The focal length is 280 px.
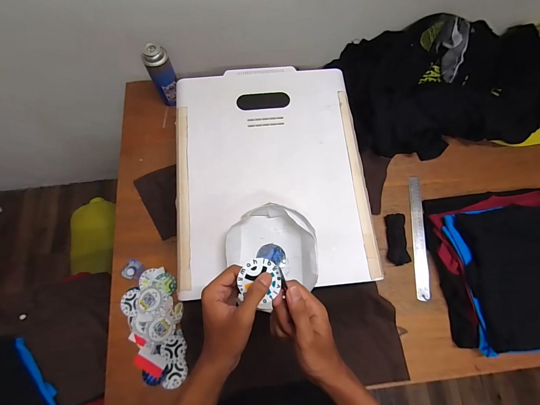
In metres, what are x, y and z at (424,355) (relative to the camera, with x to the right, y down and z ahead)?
(0.363, 0.358, 0.659)

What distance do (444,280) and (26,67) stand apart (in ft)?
6.383

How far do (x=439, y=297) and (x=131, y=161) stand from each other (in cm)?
87.3

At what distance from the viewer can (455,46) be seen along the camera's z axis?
0.746 metres

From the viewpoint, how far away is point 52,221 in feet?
4.950

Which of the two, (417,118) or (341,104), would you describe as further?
(417,118)

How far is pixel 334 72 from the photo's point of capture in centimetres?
68.1

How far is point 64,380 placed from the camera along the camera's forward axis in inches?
29.65

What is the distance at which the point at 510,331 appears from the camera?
0.639 meters

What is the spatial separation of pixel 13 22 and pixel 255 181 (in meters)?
1.498

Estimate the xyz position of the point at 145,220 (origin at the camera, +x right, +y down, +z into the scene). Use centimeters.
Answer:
(-32.4, 4.7, 73.3)

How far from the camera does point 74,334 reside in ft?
2.665

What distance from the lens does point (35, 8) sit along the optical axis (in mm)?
1300

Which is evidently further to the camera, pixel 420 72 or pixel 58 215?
pixel 58 215

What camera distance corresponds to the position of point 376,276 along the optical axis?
550mm

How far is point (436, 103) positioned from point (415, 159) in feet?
0.552

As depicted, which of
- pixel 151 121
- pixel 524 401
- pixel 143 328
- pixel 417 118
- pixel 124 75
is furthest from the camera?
pixel 124 75

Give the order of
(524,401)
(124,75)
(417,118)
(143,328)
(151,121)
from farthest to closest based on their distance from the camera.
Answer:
(124,75)
(524,401)
(151,121)
(417,118)
(143,328)

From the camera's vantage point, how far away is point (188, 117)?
2.096ft

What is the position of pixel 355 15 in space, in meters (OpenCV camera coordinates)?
(0.238, -0.523, 0.785)

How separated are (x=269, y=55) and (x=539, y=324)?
99.4 cm

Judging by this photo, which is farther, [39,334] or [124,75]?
[124,75]

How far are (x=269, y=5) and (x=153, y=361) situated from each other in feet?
2.965
